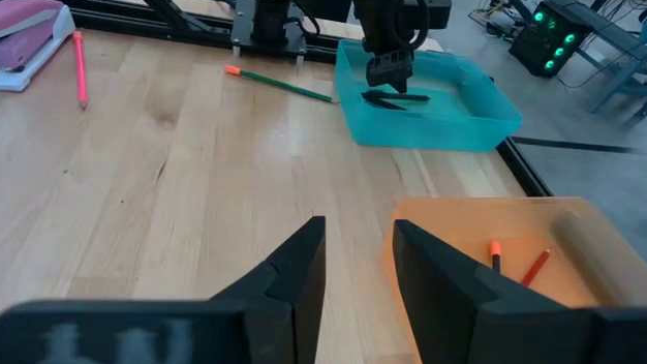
[request] At what distance from the camera does the point at 82,203 appear, in inches?
[reply] The depth of the point at 82,203 is 12.5 in.
[request] what's the real distance the point at 302,122 to the point at 327,199
(Unit: inches)
[reply] The point at 302,122 and the point at 327,199 are 5.5 in apart.
[request] What's the length of the vector from the point at 124,273 to the point at 456,36, in inches?
[reply] The Euclidean distance from the point at 124,273 to the point at 456,36 measures 153.7 in.
[request] How far does the point at 456,36 lie from the point of view of this shot, in inches?
[reply] Measured from the camera, the point at 456,36 is 137.1 in away.
